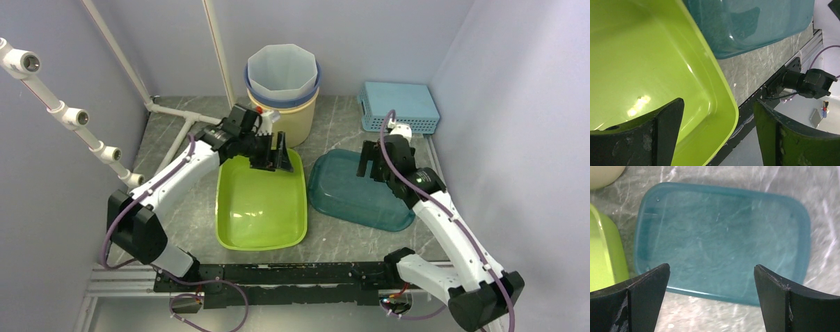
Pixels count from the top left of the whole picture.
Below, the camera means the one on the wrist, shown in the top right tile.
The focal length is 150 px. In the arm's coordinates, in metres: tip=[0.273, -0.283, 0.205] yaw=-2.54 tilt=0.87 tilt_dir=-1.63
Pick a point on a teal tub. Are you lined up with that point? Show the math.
Teal tub: pixel (750, 24)
Where the gripper would land, going straight down: (665, 73)
Offset right in the image ≈ 0.146 m
Offset up in the image ≈ 0.096 m
Image right, in the arm's axes = (cos(yaw), sin(yaw)) = (cos(-2.54), sin(-2.54)) = (-0.824, -0.566)
Image up, in the arm's axes = (-sin(yaw), cos(yaw)) = (0.566, -0.824)
Move = offset right × image right + offset up × image up = 0.146 × (-0.824, -0.566) + 0.096 × (0.566, -0.824) = (-0.066, -0.162) m
New position = tip + move = (0.273, -0.283) + (-0.066, -0.162) = (0.207, -0.445) m
Length of the move = √((-0.066)² + (-0.162)²) = 0.175 m
Lined up (within 0.02 m)? 0.175 ≥ 0.02, so no
